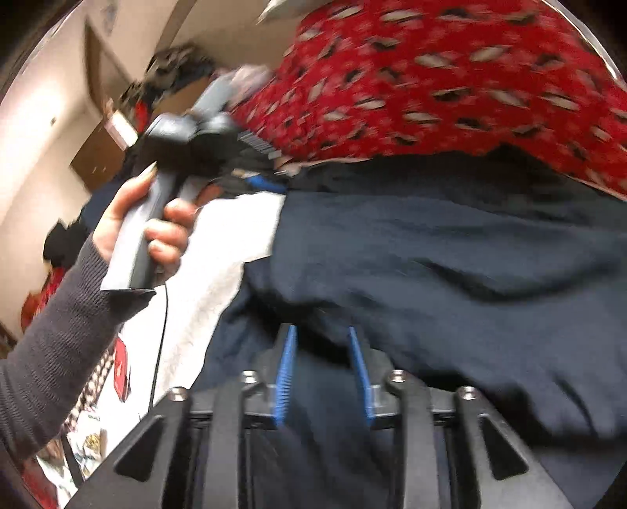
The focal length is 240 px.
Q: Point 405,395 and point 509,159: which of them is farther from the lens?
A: point 509,159
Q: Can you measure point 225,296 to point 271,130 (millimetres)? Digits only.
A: 409
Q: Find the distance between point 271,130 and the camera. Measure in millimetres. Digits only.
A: 490
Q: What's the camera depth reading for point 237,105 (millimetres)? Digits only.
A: 528
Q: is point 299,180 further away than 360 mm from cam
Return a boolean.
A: False
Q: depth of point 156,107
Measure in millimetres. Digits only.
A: 583
